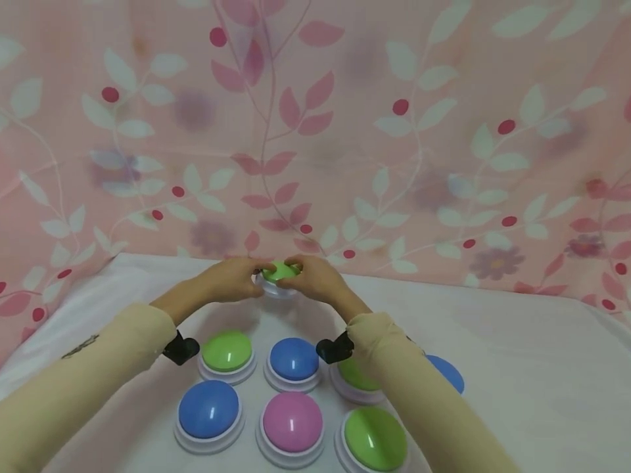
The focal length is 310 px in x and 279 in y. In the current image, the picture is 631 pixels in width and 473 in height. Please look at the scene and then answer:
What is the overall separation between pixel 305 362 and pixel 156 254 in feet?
1.345

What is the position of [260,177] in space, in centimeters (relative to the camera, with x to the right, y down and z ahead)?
(-9.7, -11.7, 53.9)

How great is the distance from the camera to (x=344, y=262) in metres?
0.661

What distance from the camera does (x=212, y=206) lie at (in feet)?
1.889

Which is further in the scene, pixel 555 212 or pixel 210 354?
pixel 555 212

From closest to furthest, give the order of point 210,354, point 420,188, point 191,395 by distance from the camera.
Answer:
point 191,395, point 210,354, point 420,188

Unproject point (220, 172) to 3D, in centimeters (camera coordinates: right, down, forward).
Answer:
(-17.0, -12.7, 53.5)

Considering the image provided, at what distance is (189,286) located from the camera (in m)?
0.360

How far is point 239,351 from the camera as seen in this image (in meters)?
0.454

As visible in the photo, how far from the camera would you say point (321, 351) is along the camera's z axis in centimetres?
40.2

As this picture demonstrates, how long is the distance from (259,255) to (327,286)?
25.4 cm

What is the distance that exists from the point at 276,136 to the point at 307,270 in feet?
0.801

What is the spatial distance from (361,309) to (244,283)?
16.0 cm

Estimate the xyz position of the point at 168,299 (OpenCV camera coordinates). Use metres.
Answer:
(-0.169, 0.081, 0.338)

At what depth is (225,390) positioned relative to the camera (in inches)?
14.99

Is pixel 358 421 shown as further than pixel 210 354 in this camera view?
No

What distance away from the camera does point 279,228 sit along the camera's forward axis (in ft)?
1.994

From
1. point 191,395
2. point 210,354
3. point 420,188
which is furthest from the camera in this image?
point 420,188

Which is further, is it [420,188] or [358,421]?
[420,188]

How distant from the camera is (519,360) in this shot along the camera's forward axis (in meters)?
0.541

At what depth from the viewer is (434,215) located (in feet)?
1.949

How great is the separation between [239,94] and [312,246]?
1.098 ft

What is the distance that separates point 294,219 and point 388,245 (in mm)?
200
